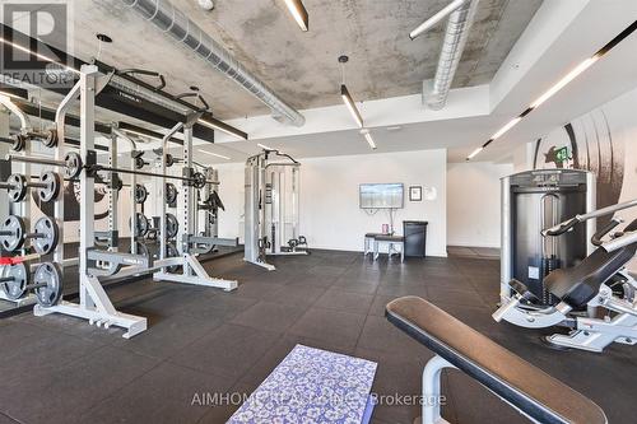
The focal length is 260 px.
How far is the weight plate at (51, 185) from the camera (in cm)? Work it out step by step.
Endpoints: (49, 171), (49, 202)
Actual size ≈ 33.4 cm
Size in pixels = 202 − 171 = 31 px
Distance = focal length × actual size / size in pixels = 260 × 33.4 / 31 = 280.1 cm
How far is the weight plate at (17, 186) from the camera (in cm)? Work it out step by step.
Endpoints: (17, 173), (17, 202)
Actual size ≈ 32.4 cm
Size in pixels = 202 − 173 = 29 px
Distance = focal length × actual size / size in pixels = 260 × 32.4 / 29 = 290.5 cm
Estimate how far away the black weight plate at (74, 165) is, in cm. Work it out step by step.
Endpoints: (73, 151), (74, 178)
Actual size ≈ 29.9 cm
Size in pixels = √((74 − 73)² + (178 − 151)²) = 27 px
Distance = focal length × actual size / size in pixels = 260 × 29.9 / 27 = 287.9 cm
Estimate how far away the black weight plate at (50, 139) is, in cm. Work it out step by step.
Endpoints: (50, 128), (51, 148)
Actual size ≈ 23.2 cm
Size in pixels = √((51 − 50)² + (148 − 128)²) = 20 px
Distance = focal length × actual size / size in pixels = 260 × 23.2 / 20 = 301.6 cm
